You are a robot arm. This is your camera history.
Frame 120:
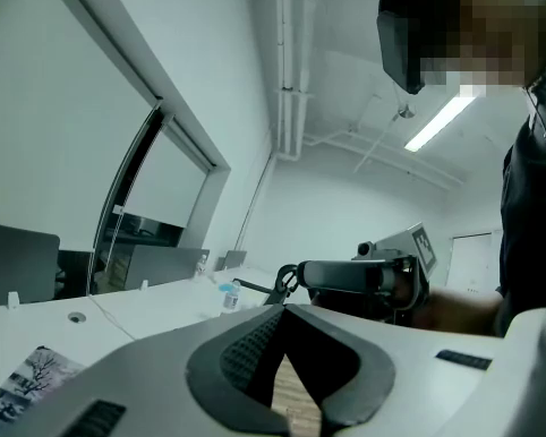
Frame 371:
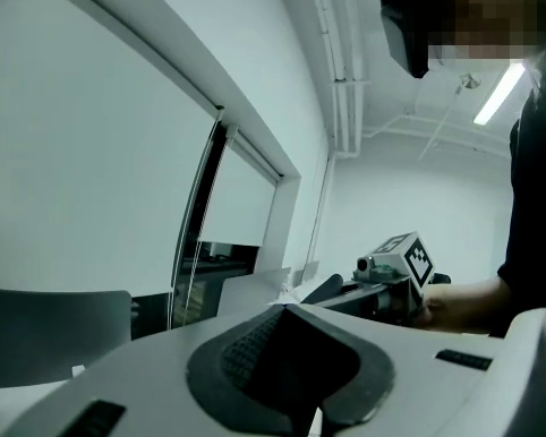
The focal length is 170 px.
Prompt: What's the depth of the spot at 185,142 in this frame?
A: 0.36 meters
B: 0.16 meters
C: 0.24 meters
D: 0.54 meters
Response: D

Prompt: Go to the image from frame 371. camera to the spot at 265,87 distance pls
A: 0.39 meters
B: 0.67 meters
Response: B

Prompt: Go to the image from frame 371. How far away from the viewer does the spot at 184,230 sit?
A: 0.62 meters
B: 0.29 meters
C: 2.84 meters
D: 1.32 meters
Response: A

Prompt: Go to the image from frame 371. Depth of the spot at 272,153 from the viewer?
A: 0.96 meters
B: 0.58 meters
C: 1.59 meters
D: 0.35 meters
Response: A

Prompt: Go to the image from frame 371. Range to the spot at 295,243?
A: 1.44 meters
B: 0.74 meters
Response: A

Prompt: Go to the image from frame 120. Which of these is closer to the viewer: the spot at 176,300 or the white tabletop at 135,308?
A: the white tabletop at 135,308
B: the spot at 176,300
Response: A

